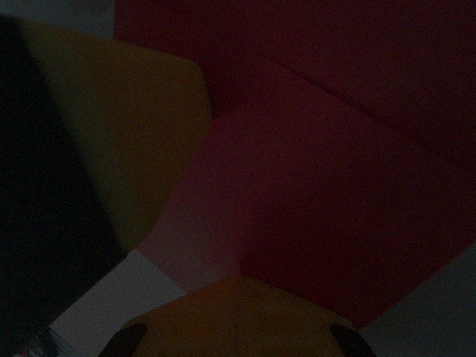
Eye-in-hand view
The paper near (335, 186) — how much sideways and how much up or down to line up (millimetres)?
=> Needs 20 millimeters right and 44 millimeters up to point at the paper near (335, 186).
